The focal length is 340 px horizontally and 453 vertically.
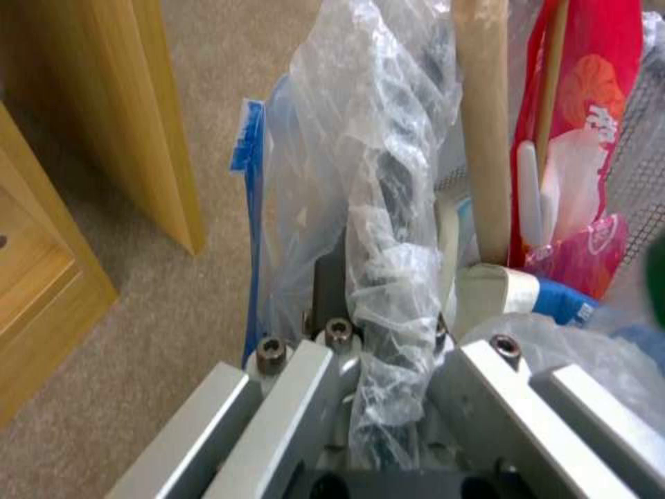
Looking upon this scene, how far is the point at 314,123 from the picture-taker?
4.97 inches

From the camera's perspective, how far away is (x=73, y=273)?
0.367 meters

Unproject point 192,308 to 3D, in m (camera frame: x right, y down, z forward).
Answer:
(-0.188, 0.058, 0.460)

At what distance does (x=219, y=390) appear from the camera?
8.1cm

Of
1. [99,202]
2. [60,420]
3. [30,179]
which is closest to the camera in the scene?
[30,179]

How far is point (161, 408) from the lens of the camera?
40.2 centimetres

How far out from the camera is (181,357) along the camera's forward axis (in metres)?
0.430

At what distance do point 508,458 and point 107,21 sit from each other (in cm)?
38.4

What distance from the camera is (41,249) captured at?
0.360 metres

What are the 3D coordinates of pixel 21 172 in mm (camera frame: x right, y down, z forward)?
(-260, -49, 283)

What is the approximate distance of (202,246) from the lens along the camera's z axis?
500 millimetres

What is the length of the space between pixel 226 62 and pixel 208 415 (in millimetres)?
705

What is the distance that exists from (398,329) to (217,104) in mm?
622

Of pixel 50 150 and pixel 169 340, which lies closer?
pixel 169 340

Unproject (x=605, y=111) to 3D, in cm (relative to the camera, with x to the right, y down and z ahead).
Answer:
(11.3, -4.3, 13.7)

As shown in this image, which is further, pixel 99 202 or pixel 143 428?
pixel 99 202

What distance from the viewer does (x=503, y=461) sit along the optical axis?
0.243 ft

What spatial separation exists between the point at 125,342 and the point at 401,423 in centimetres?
43.7

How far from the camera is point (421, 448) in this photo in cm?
9.6

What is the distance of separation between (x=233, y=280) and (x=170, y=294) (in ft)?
0.277

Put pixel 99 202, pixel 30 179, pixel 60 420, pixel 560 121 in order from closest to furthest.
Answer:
pixel 560 121 → pixel 30 179 → pixel 60 420 → pixel 99 202

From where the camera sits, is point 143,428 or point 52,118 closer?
point 143,428

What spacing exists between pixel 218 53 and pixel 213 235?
1.107ft
